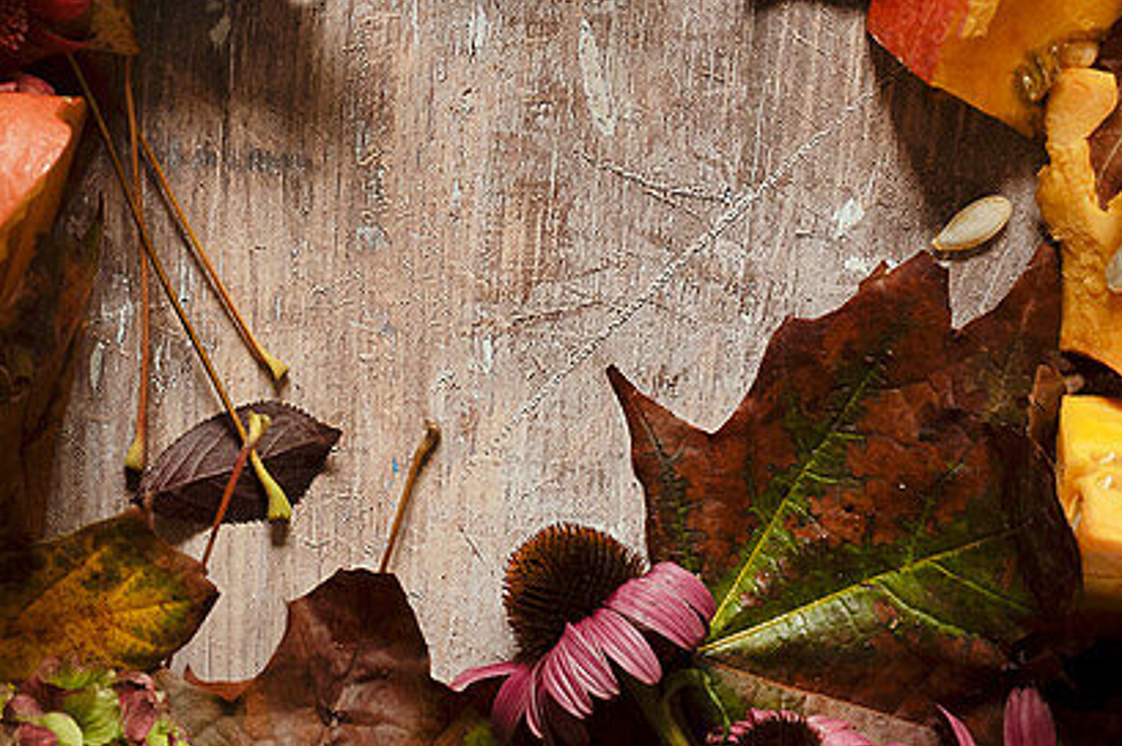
Would you mind estimating how wide the maple leaf at pixel column 876, row 492 is?
A: 0.99 metres
B: 0.52 metres
C: 0.27 metres
D: 0.14 metres
-> D: 0.14 metres
Need depth of the maple leaf at pixel column 876, row 492 from the camera.
A: 1.32 metres
B: 0.93 metres
-> B: 0.93 metres
